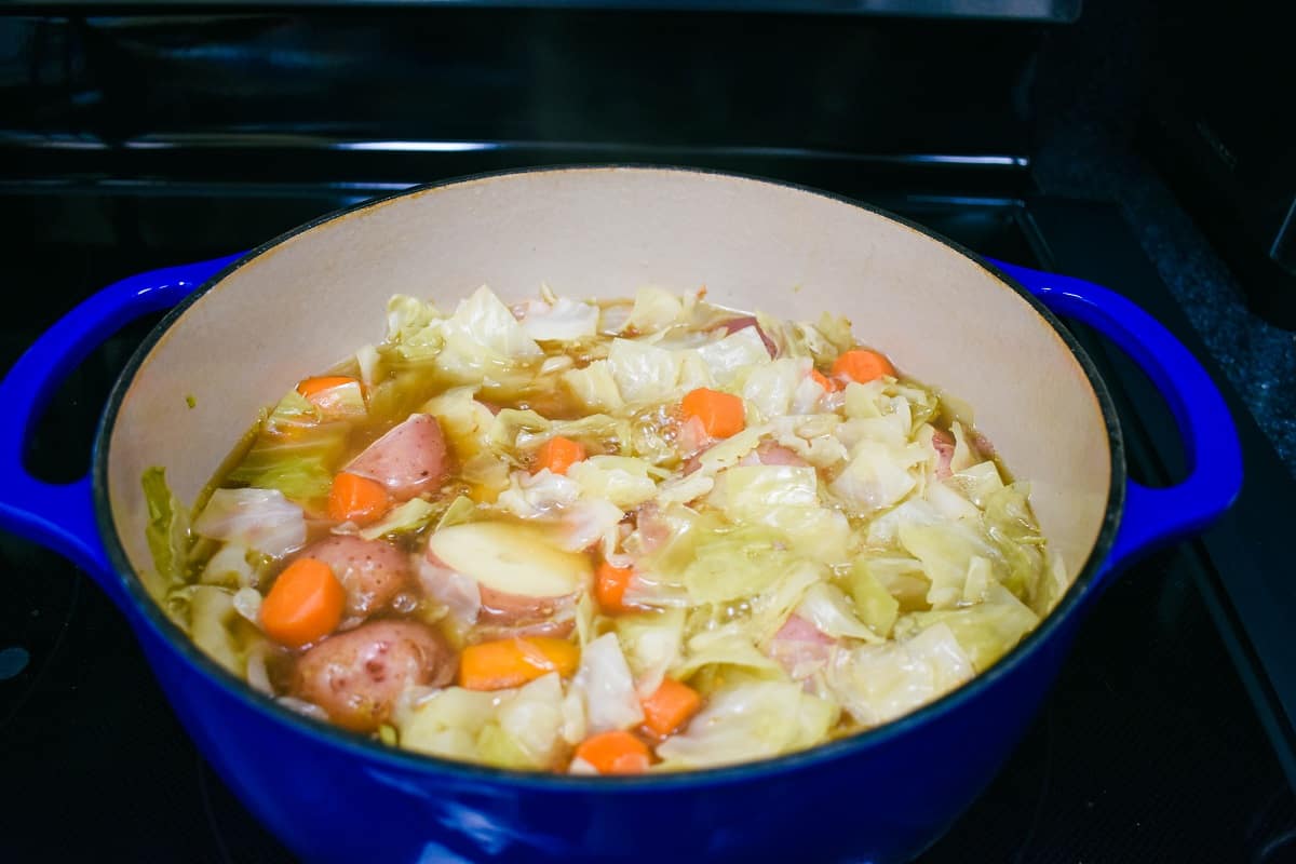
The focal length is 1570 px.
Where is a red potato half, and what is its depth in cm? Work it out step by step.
Location: (512, 570)
Opposite edges: (429, 538), (577, 595)
Size in the image = sqrt((577 - 429)^2 + (595 - 538)^2) = 159 px
Real size ≈ 4.7 cm
Depth = focal length * real size / size in the image = 1570 * 4.7 / 159 = 46.4 cm
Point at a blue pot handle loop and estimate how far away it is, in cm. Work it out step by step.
Location: (1182, 401)
Opposite edges: (1078, 279), (1205, 525)
Size in the image = sqrt((1205 - 1078)^2 + (525 - 279)^2) = 277 px
Real size ≈ 7.5 cm
Depth = focal length * real size / size in the image = 1570 * 7.5 / 277 = 42.5 cm
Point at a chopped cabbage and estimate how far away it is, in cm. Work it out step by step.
Location: (750, 726)
Opposite edges: (657, 751), (832, 705)
Size in the image = sqrt((832 - 657)^2 + (751 - 705)^2) = 181 px
Real size ≈ 4.7 cm
Depth = focal length * real size / size in the image = 1570 * 4.7 / 181 = 40.8 cm
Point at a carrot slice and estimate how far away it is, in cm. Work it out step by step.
Location: (514, 662)
Opposite edges: (459, 670), (579, 651)
Size in the image = sqrt((579 - 459)^2 + (670 - 651)^2) = 121 px
Real size ≈ 3.4 cm
Depth = focal length * real size / size in the image = 1570 * 3.4 / 121 = 44.1 cm
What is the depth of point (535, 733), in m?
0.41
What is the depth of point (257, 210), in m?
0.64
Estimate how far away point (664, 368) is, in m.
0.55
